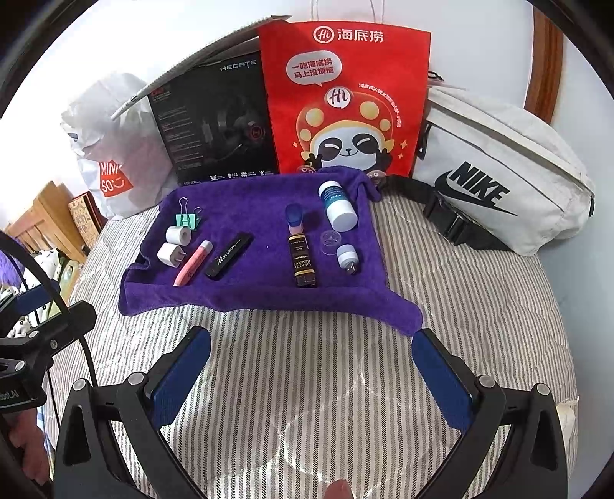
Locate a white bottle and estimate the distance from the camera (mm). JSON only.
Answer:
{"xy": [337, 205], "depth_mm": 301}

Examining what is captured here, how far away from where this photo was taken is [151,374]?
65mm

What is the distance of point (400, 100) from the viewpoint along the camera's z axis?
0.862 feet

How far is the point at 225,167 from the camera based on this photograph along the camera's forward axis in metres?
0.388

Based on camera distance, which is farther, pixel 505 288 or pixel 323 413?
pixel 505 288

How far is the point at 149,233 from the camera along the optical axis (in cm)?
30.4

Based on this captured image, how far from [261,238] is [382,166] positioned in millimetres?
229

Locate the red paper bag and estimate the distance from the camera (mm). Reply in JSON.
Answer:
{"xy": [345, 96], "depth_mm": 269}

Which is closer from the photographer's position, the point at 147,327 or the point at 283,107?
the point at 147,327

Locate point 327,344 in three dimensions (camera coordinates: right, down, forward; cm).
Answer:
(1.6, 8.7, 23.4)

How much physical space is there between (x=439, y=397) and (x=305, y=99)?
1.161 feet

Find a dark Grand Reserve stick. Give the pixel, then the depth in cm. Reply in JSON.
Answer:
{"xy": [303, 261], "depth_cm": 28.1}

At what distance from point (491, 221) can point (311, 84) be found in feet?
1.085

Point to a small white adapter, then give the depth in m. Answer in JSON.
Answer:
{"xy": [347, 256], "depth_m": 0.266}

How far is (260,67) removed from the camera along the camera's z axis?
0.804 feet

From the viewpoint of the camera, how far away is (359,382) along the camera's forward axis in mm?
207

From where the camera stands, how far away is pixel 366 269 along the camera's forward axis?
0.256 m

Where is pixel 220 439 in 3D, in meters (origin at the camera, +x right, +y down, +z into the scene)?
(-0.092, 0.181, 0.174)

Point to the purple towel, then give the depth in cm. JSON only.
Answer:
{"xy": [265, 299], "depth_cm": 23.8}

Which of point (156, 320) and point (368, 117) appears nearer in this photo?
point (156, 320)

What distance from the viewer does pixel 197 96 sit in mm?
271

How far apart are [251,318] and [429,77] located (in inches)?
17.64
